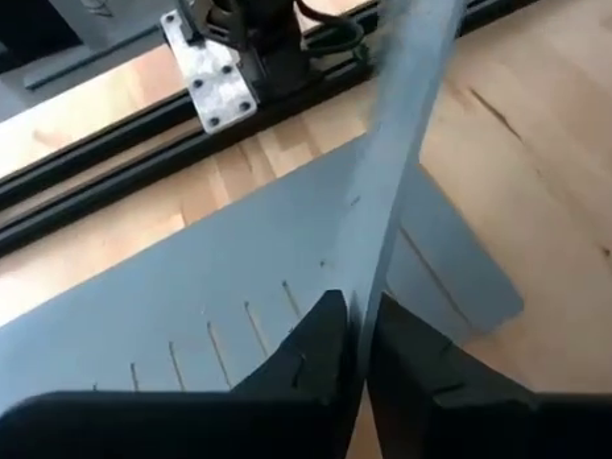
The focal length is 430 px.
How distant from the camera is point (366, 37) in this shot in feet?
1.30

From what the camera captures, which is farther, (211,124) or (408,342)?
(211,124)

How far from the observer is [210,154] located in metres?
0.39

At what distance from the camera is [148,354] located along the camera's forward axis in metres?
0.32

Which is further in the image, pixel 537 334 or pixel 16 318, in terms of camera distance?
pixel 16 318

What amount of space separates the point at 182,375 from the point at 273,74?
251 mm

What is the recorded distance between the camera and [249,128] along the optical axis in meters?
0.39

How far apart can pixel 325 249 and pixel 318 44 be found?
0.681ft

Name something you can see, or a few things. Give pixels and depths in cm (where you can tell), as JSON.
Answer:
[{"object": "sheet", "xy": [393, 152]}, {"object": "metal bracket", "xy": [209, 81], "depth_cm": 40.7}]

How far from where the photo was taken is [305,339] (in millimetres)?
75

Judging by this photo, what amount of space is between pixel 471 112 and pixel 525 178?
0.244ft

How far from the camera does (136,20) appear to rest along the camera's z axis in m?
1.85

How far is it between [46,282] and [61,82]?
5.582ft

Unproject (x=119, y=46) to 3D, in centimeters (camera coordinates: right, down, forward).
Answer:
(-77.1, -75.5, 178.4)

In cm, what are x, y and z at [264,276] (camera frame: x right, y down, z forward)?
(-3.2, 3.6, 32.9)

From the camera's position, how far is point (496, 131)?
33.8 cm

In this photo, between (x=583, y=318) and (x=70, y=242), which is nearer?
(x=583, y=318)

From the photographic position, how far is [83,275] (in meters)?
0.37
